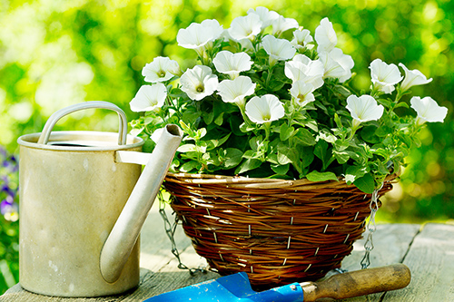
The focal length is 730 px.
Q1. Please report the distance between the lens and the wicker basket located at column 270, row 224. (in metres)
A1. 0.851 meters, roughly.

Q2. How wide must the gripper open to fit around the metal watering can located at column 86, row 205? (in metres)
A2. About 0.155 meters across.

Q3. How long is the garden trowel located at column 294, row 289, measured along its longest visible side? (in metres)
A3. Roughly 0.319 meters at its longest.

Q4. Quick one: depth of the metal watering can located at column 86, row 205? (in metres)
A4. I'd say 0.864 meters.

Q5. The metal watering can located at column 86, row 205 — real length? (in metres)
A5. It's about 0.235 meters long.

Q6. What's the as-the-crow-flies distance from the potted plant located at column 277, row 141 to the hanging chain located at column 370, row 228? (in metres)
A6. I'd say 0.174 meters.

